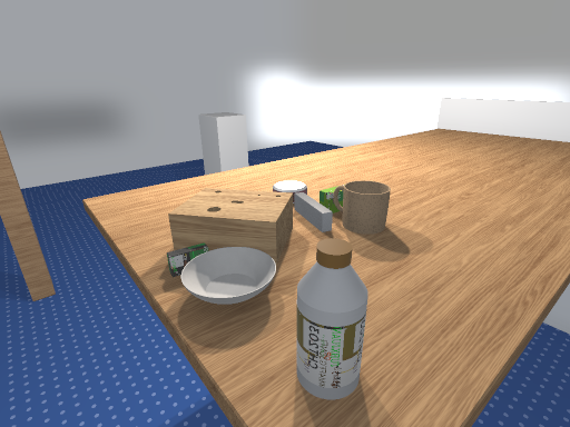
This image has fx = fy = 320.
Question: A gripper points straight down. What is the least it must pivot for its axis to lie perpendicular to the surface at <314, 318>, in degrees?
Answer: 90

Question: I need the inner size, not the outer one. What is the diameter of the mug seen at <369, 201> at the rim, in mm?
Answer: 83

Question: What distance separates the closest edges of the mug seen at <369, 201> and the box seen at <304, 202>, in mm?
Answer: 29

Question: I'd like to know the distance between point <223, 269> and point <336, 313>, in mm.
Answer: 267

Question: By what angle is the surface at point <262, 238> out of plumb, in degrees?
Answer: 0

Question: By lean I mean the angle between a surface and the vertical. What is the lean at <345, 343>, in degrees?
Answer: 0

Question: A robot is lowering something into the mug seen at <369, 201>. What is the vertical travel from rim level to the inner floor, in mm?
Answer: 78

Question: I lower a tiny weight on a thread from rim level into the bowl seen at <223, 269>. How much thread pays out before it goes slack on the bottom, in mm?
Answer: 31

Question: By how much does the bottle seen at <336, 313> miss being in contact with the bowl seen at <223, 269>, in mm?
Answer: 88

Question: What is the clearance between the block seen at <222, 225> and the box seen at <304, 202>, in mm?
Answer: 42

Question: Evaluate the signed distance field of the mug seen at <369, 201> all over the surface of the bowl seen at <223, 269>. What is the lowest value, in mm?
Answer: 211

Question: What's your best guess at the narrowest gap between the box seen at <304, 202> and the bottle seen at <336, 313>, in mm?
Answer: 291

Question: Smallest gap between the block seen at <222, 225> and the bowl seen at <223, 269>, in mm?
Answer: 15

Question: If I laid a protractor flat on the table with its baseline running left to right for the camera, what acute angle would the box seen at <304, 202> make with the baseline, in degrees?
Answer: 67

